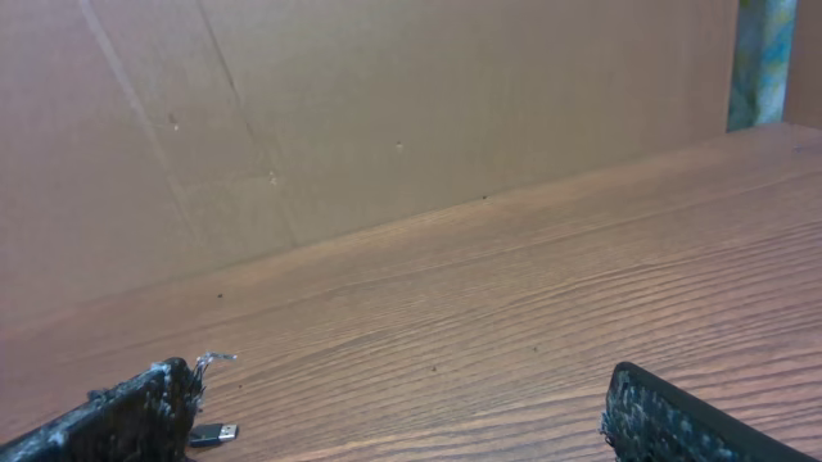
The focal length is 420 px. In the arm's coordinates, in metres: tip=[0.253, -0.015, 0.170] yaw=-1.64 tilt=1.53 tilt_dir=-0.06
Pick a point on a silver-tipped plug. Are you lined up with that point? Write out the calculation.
Silver-tipped plug: at (213, 434)
Spot straight below the gripper: below the picture
Gap right in the picture ≈ -0.214 m
Gap up in the picture ≈ 0.157 m
Picture right, in the arm's axes = (cos(yaw), sin(yaw)) = (cos(-1.64), sin(-1.64)) = (-0.069, -0.998)
Picture up, in the arm's axes = (-sin(yaw), cos(yaw)) = (0.998, -0.069)
Move = gap right × picture right + gap up × picture up = -0.214 × (-0.069, -0.998) + 0.157 × (0.998, -0.069) = (0.171, 0.203) m
New position = tip + move = (0.253, -0.015) + (0.171, 0.203) = (0.424, 0.188) m
Distance to move = √(0.171² + 0.203²) = 0.265 m
Lined up (within 0.02 m)? 0.265 ≥ 0.02, so no
